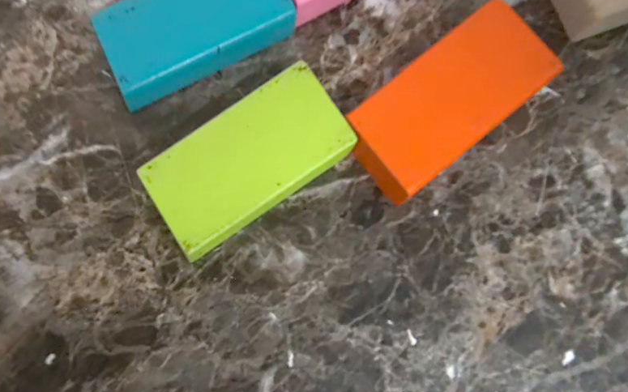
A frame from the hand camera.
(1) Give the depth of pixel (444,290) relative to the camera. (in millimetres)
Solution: 178 mm.
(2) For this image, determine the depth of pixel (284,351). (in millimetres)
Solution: 165 mm.
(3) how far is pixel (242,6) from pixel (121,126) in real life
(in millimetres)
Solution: 53 mm.
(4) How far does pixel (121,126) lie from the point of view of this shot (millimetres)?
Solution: 174 mm.
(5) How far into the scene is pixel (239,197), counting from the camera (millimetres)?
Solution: 159 mm.
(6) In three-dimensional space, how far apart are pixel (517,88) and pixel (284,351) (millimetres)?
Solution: 101 mm.
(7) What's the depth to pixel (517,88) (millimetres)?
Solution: 180 mm.
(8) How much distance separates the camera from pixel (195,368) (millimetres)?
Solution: 159 mm.
